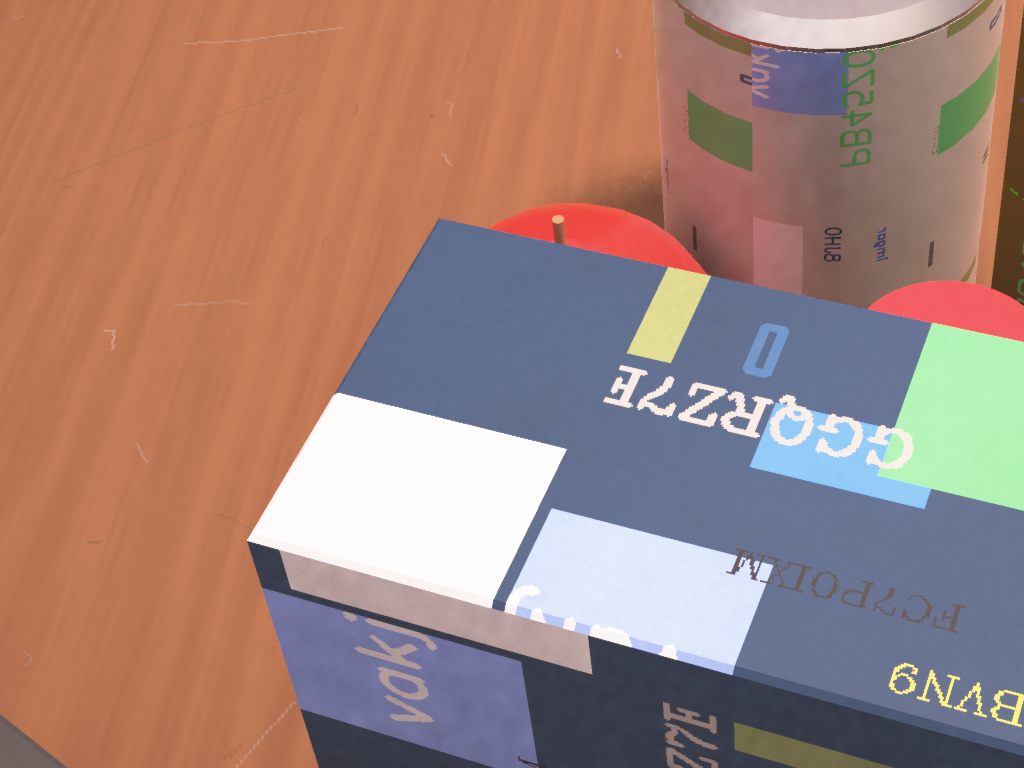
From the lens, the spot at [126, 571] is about 456 mm away.
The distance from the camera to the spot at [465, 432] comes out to 254 mm.
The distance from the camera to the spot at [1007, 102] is 534 mm.
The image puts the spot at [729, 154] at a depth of 422 mm.
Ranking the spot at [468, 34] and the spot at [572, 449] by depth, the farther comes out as the spot at [468, 34].
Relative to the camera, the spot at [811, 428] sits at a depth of 249 mm.
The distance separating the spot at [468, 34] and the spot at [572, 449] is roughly 344 mm.
